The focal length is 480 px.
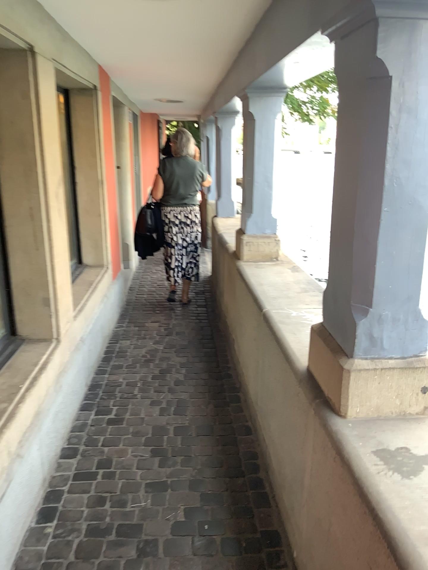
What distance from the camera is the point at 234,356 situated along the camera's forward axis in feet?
9.93

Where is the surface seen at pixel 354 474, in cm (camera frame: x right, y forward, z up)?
(35, 116, -48)

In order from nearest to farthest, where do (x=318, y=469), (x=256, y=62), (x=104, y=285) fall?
(x=318, y=469), (x=256, y=62), (x=104, y=285)

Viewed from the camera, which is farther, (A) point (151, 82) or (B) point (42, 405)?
(A) point (151, 82)

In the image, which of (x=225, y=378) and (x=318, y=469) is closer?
(x=318, y=469)

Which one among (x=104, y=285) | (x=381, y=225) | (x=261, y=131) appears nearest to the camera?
(x=381, y=225)

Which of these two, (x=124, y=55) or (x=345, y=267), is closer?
(x=345, y=267)

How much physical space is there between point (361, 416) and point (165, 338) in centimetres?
252

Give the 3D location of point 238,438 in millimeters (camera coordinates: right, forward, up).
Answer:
(133, 2492, -839)

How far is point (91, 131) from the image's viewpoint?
376 centimetres

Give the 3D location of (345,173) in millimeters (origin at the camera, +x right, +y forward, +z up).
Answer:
(361, 1296, 287)

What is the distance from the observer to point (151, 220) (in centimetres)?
439

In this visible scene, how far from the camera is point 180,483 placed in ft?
7.03

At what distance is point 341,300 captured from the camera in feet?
4.52

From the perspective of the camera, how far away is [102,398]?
9.34 ft

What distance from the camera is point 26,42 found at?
208 cm

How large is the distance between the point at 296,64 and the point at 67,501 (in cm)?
209

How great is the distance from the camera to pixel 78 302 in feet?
10.4

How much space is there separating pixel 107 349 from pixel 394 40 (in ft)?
9.62

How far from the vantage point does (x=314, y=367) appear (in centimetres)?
158

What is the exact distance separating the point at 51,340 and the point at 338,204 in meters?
1.66

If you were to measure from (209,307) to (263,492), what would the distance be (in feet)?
8.28

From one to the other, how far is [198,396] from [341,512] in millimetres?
1732
